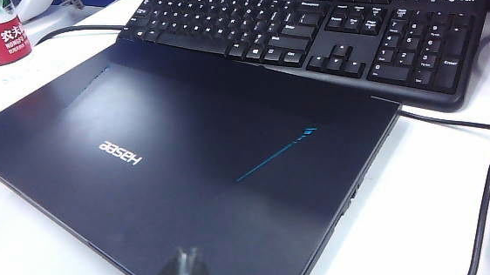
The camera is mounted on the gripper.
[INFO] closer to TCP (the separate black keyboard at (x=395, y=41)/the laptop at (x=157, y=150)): The laptop
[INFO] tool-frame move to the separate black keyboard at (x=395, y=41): 178 mm right / 79 mm down / 318 mm forward
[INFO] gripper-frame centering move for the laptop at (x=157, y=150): 51 mm left / 129 mm down
